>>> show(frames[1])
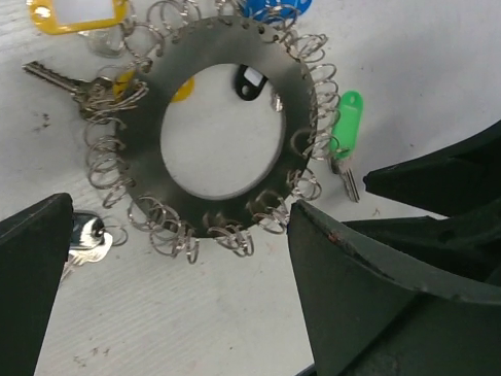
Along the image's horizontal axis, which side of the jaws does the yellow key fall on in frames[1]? left
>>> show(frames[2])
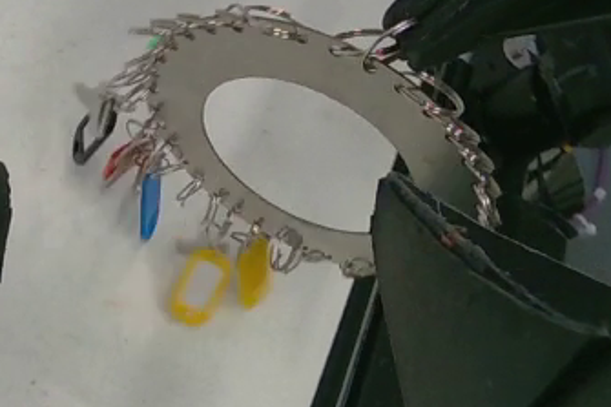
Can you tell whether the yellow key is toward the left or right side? left
